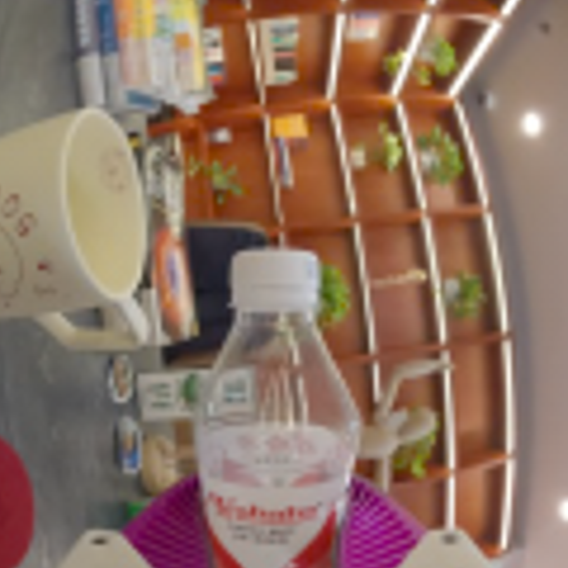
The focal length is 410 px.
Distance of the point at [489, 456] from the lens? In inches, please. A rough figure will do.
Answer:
Maybe 88 in.
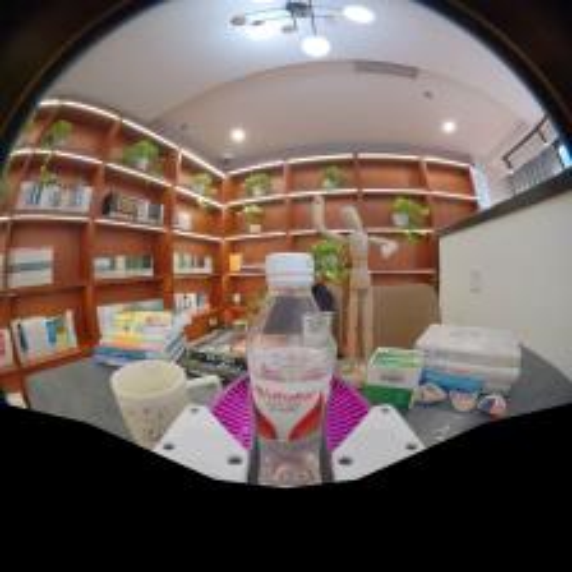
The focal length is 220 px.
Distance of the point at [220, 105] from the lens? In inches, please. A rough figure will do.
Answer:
Maybe 55 in.
